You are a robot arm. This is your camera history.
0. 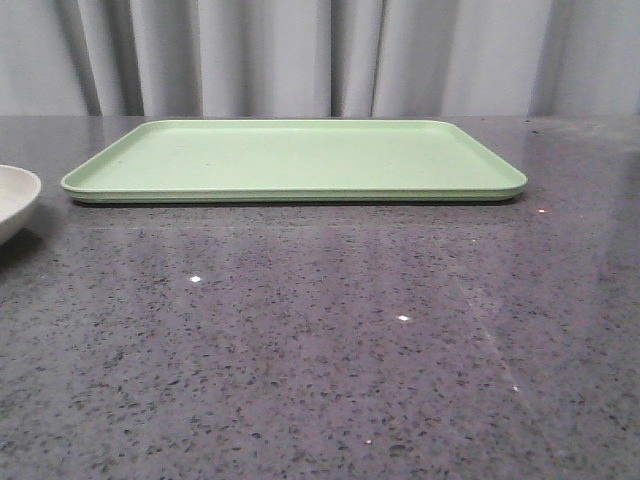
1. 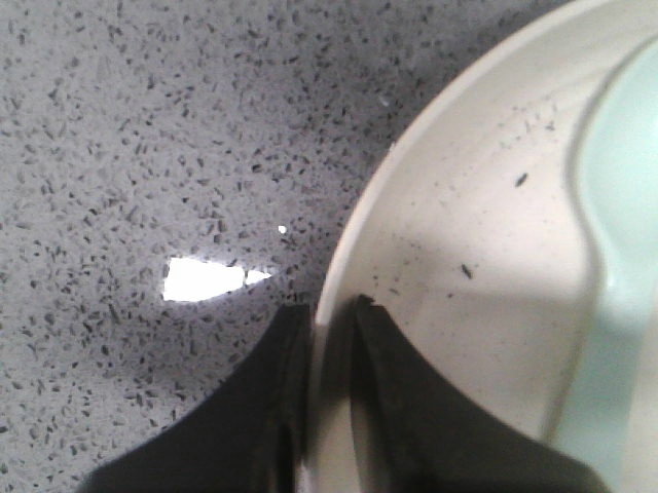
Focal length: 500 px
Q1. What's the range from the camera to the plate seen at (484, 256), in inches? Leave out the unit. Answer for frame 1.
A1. 5.3

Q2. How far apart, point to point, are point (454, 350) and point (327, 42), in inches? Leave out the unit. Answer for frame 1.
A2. 3.5

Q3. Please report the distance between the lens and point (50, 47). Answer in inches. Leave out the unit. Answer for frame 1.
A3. 5.3

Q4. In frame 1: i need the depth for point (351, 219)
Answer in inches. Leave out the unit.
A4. 4.9

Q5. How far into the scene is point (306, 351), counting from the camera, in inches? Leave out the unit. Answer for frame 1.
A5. 4.4

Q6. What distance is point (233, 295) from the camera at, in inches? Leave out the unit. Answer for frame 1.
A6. 5.4

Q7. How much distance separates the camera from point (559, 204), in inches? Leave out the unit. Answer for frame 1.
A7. 5.2

